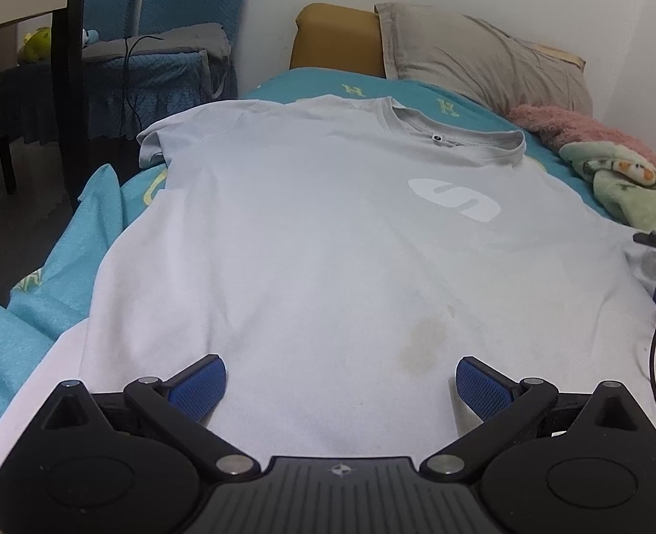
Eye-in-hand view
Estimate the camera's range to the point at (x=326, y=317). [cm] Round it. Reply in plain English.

Its depth is about 18 centimeters.

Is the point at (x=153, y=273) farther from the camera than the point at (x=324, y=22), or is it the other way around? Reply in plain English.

The point at (x=324, y=22), by depth.

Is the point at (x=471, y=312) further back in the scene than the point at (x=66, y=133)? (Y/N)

N

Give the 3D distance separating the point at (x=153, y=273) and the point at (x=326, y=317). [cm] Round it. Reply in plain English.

About 9 centimeters.

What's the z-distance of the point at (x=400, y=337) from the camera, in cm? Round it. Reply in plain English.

The point at (x=400, y=337) sits about 18 centimeters away.

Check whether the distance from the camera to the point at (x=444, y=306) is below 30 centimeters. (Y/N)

Y

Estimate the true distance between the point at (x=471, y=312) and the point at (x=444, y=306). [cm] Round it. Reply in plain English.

My estimate is 2 centimeters.

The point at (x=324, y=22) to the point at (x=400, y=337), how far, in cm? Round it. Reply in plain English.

94 centimeters or so.

